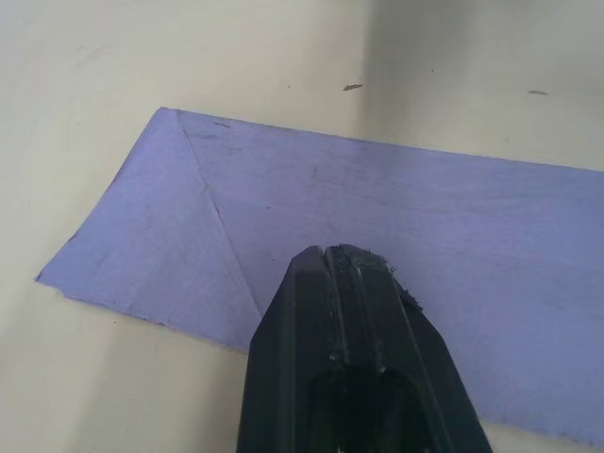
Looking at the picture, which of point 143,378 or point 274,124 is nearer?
point 143,378

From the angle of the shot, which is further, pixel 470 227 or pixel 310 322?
pixel 470 227

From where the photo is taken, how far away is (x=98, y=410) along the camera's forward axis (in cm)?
8.8

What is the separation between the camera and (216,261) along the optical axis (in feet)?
0.33

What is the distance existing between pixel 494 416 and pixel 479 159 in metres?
0.07

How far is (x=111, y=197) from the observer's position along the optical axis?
115mm

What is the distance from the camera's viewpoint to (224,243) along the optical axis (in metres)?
0.10

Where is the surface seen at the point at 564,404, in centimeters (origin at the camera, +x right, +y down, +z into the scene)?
(5.4, 3.7, 7.5)

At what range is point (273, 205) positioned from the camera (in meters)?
0.11

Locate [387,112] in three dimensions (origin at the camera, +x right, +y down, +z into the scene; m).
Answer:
(0.029, -0.038, 0.125)

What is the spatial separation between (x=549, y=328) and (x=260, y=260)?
0.07 metres

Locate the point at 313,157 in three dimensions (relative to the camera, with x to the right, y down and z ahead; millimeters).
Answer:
(4, -22, 118)

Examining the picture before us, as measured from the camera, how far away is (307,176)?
0.12 meters

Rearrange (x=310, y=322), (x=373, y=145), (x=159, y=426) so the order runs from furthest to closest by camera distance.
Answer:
(x=373, y=145) → (x=159, y=426) → (x=310, y=322)

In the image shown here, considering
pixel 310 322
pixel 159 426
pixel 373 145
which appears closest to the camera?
pixel 310 322

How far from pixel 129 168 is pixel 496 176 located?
0.371 feet

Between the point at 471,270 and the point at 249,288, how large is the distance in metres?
0.06

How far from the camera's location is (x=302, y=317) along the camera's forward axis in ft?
0.20

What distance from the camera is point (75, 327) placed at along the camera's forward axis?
0.320 feet

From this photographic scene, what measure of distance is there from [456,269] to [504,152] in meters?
0.04

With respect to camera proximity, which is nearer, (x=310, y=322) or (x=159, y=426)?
(x=310, y=322)

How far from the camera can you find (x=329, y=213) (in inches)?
4.25

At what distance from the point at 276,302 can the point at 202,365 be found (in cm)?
3.3
